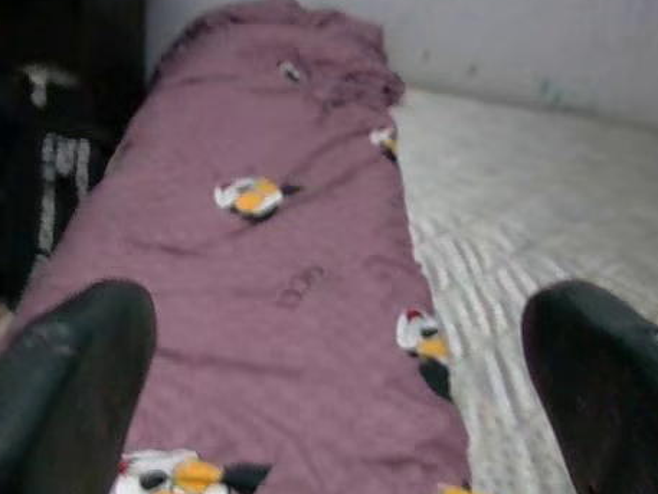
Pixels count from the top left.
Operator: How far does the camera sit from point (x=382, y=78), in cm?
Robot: 124.8
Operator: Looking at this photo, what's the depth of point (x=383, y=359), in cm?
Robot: 58.4
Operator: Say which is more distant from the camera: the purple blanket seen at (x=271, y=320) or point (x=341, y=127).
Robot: point (x=341, y=127)
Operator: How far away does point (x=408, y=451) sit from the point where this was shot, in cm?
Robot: 48.3
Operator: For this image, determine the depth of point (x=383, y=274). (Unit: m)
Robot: 0.714
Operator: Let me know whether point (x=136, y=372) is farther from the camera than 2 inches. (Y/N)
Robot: Y
